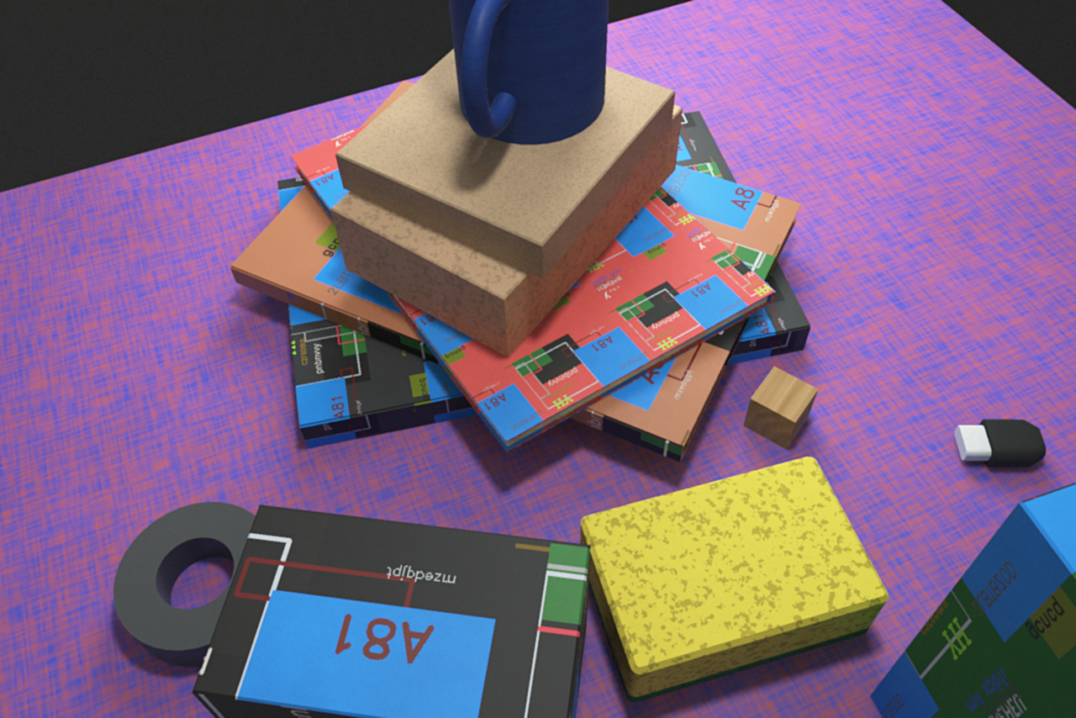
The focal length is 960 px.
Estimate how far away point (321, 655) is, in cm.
31.8
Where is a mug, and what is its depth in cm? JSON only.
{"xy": [530, 66], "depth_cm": 39.5}
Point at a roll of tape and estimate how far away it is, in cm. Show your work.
Location: (163, 567)
Opposite edges: (147, 650), (200, 502)
Span in pixels = √((200 − 147)² + (650 − 502)²) = 157 px
True span ≈ 6.5 cm
Depth = focal length × true span / span in pixels = 960 × 6.5 / 157 = 39.7 cm
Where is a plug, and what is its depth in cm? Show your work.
Location: (1001, 443)
Opposite edges: (957, 443), (1044, 443)
Span in pixels = 1044 − 957 = 87 px
True span ≈ 3.8 cm
Depth = focal length × true span / span in pixels = 960 × 3.8 / 87 = 41.9 cm
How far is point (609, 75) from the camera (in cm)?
45.8
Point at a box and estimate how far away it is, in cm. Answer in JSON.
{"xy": [498, 177], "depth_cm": 41.6}
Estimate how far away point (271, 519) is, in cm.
34.9
